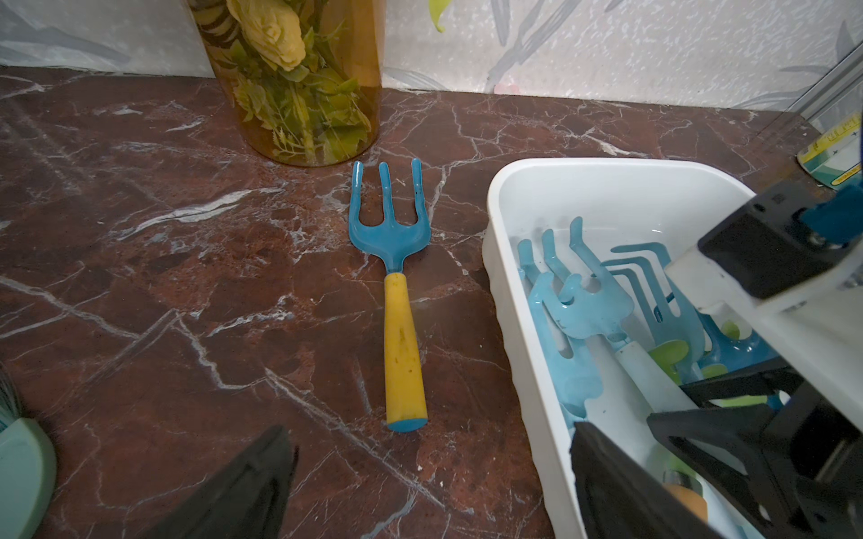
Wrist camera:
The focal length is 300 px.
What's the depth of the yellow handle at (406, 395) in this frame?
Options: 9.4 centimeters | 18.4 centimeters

18.4 centimeters

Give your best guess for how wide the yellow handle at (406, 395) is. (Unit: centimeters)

2.2 centimeters

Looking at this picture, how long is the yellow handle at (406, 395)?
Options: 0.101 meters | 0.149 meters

0.101 meters

